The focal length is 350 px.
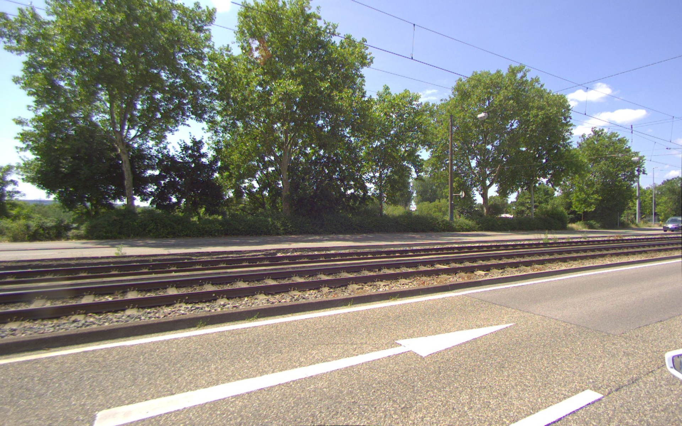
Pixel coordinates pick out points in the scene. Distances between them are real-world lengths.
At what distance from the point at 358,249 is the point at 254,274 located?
5682 millimetres

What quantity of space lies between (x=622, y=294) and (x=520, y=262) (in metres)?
4.02

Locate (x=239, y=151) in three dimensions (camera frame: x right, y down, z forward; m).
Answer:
(-9.39, -5.57, 31.53)

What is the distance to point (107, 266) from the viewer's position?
9.10 meters

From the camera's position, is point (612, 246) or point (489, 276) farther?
point (612, 246)

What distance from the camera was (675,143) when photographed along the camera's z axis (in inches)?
838

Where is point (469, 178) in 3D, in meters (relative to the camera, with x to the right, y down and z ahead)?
(14.21, -4.04, 39.55)

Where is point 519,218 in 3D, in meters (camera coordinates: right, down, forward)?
(20.95, 0.32, 41.64)

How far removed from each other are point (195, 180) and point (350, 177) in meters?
15.5

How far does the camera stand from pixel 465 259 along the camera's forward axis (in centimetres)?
1134

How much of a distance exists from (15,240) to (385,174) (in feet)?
79.2

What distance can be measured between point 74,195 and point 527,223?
4389 cm

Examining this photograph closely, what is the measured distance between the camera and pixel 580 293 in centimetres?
665

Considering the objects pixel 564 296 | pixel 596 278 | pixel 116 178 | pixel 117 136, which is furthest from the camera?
pixel 116 178

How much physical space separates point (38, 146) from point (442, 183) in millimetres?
36633

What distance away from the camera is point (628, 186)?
58062mm

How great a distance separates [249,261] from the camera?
10.8 metres

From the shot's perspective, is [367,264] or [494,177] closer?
[367,264]

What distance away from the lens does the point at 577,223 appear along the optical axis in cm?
4940

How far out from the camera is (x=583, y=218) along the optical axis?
52125 mm

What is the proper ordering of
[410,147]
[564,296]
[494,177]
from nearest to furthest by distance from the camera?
1. [564,296]
2. [410,147]
3. [494,177]

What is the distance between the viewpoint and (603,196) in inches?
2160

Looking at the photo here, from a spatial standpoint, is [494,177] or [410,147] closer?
[410,147]
